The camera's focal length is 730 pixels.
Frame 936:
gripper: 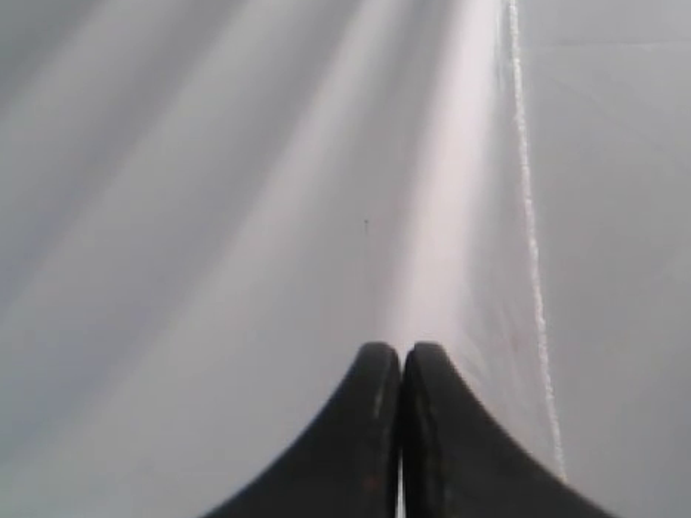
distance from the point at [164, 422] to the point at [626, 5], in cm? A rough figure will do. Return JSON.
{"answer_cm": 58}
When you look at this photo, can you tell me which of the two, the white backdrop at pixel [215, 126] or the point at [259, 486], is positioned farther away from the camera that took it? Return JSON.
{"answer": "white backdrop at pixel [215, 126]"}
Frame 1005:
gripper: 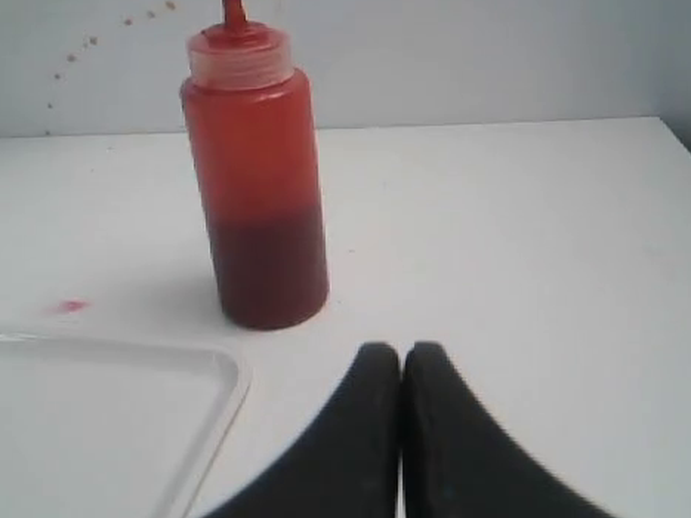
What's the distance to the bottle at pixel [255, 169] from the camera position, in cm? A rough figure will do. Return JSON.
{"answer_cm": 40}
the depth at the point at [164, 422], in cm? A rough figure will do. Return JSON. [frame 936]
{"answer_cm": 75}
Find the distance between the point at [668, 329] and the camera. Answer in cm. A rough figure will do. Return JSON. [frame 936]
{"answer_cm": 60}
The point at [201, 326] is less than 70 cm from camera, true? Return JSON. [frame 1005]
{"answer": true}
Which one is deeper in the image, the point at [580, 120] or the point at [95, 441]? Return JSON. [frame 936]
{"answer": "point at [95, 441]"}
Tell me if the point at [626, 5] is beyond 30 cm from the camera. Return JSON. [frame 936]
{"answer": true}
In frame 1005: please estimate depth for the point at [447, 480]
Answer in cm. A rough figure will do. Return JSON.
{"answer_cm": 8}
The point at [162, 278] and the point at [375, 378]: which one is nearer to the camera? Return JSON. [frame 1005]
{"answer": "point at [375, 378]"}
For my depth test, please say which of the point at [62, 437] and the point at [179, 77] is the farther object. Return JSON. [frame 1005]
{"answer": "point at [179, 77]"}
